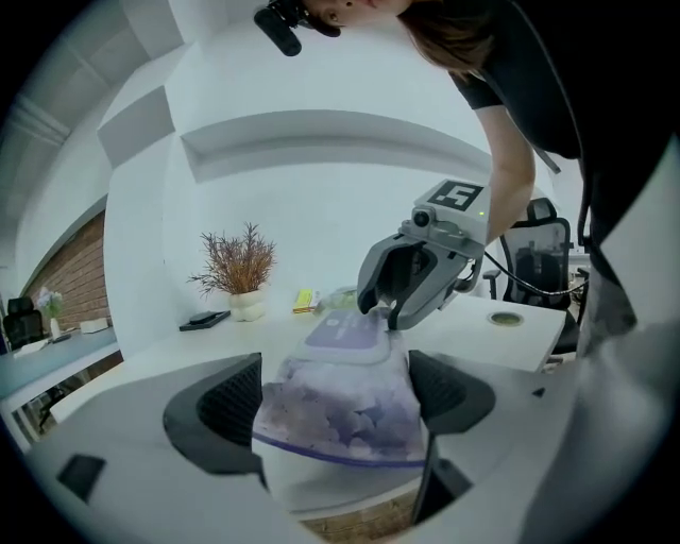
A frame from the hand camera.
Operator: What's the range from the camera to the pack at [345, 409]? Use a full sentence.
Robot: The distance from the camera to the pack at [345, 409] is 67 millimeters.
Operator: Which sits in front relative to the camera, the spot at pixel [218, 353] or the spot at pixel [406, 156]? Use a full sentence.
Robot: In this photo, of the spot at pixel [218, 353] and the spot at pixel [406, 156], the one closer to the camera is the spot at pixel [218, 353].
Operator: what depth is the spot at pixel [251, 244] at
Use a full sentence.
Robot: The spot at pixel [251, 244] has a depth from the camera of 411 millimeters.
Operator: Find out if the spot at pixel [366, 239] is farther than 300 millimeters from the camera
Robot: yes
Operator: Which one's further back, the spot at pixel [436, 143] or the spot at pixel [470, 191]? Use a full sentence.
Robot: Of the two, the spot at pixel [436, 143] and the spot at pixel [470, 191], the farther is the spot at pixel [436, 143].
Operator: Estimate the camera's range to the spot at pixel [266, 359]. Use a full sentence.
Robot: The camera depth at the spot at pixel [266, 359] is 215 millimeters.
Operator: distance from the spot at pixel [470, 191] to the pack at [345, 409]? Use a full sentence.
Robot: The actual distance between the spot at pixel [470, 191] and the pack at [345, 409] is close to 232 millimeters.
